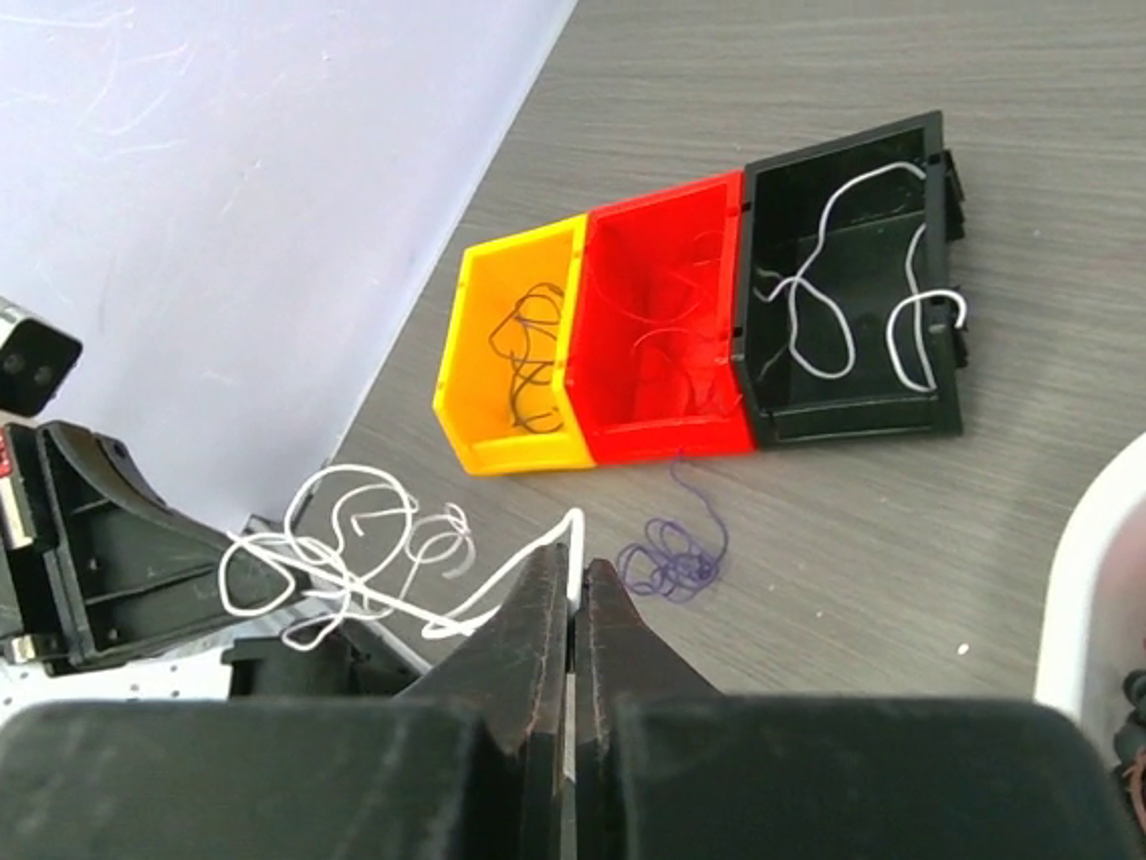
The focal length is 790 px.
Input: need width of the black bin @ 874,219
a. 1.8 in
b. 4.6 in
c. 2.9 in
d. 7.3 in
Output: b.
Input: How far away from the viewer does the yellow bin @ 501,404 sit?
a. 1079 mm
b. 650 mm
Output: b.
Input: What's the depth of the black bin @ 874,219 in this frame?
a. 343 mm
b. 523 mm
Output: b.
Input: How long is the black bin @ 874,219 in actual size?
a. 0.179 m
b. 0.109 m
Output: a.
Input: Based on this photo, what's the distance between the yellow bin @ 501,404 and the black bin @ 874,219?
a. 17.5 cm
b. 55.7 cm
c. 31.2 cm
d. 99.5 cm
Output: c.
